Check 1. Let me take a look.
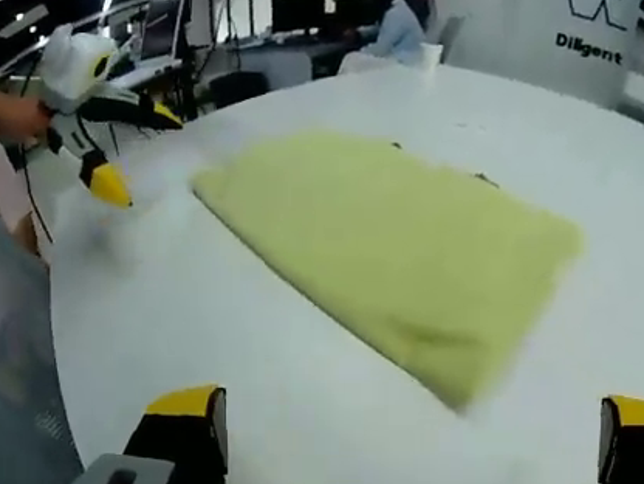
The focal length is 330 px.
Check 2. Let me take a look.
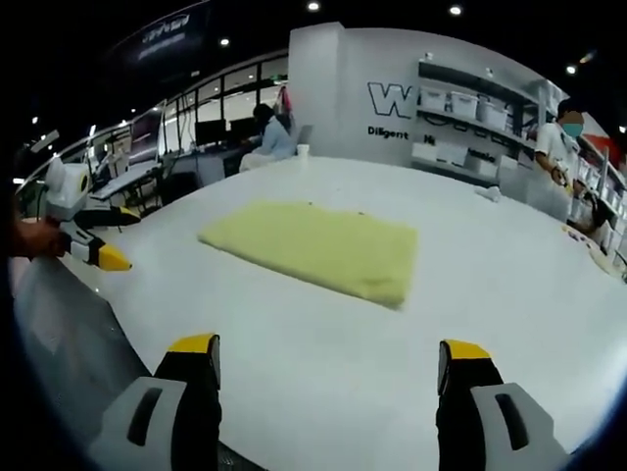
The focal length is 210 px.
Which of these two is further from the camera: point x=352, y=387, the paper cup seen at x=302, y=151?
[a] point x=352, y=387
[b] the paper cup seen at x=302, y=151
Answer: b
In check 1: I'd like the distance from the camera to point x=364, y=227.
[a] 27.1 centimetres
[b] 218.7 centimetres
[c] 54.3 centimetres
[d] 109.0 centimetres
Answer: a
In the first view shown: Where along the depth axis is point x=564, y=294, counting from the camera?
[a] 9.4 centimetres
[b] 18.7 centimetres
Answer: b
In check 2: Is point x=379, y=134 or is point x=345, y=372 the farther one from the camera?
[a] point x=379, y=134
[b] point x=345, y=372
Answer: a
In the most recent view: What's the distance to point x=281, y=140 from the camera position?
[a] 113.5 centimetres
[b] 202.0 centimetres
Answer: b
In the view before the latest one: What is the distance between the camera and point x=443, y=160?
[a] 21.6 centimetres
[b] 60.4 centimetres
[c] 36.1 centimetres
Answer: c
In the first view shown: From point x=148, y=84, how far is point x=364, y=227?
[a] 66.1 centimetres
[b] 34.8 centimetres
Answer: a
